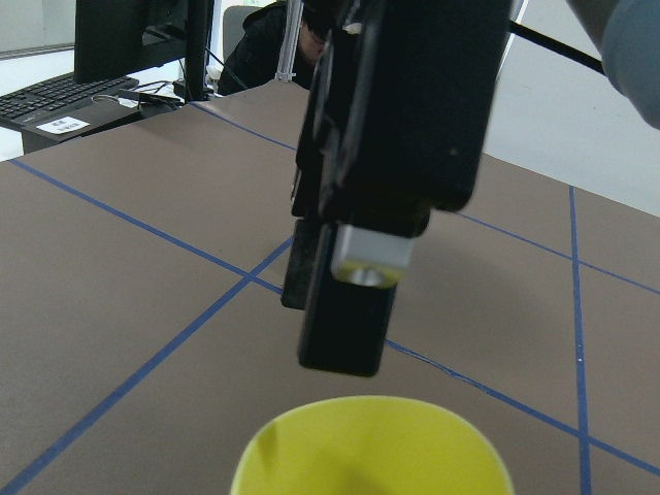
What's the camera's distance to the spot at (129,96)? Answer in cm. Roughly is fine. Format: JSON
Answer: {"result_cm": 110}
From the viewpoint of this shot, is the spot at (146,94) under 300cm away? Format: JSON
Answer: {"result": true}
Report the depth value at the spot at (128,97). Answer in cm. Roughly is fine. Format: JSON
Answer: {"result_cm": 109}
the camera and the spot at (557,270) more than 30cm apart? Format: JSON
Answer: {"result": true}
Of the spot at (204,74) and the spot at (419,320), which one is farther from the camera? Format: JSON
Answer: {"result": "spot at (204,74)"}
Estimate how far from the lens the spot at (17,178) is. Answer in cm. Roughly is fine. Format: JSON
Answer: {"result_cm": 63}
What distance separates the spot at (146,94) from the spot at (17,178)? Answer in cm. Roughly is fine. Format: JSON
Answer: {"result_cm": 56}
